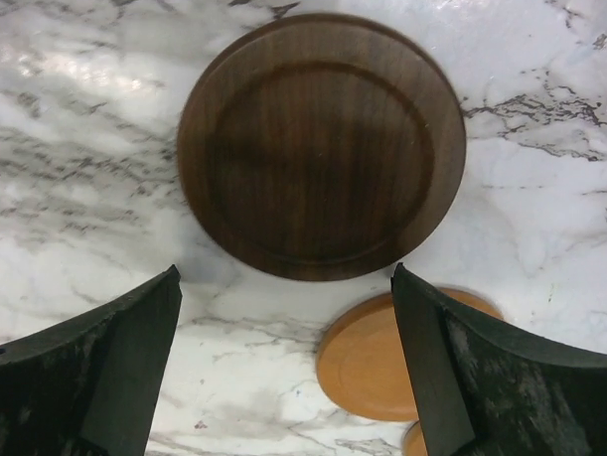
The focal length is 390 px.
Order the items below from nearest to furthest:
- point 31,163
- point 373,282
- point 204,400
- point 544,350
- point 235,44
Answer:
point 544,350 → point 235,44 → point 31,163 → point 373,282 → point 204,400

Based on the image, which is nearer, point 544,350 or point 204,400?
point 544,350

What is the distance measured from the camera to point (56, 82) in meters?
0.111

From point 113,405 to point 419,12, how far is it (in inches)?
5.07

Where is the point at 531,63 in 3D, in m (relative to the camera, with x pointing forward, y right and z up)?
(0.110, 0.065, 0.047)

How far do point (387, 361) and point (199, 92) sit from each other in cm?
13.9

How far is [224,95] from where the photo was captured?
0.356 feet

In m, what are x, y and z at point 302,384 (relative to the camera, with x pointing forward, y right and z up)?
(0.198, -0.001, -0.080)

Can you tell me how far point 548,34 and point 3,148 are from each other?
16.6cm

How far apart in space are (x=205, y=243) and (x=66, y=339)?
0.217 feet

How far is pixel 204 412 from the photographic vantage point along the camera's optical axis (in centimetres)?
21.2

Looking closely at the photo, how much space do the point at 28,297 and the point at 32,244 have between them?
1.20 inches

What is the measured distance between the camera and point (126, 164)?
12.6 centimetres

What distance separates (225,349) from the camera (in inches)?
7.13

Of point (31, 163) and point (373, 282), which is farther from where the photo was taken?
point (373, 282)

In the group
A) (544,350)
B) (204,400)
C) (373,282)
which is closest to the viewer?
(544,350)

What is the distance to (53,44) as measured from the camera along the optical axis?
0.345 ft

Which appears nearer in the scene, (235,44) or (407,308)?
(235,44)

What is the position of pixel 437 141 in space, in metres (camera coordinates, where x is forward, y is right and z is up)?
(0.118, 0.041, 0.026)

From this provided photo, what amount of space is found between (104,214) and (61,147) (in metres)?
0.026

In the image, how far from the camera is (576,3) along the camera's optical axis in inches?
3.99

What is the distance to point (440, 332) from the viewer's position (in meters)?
0.100

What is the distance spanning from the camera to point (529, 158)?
0.127 metres
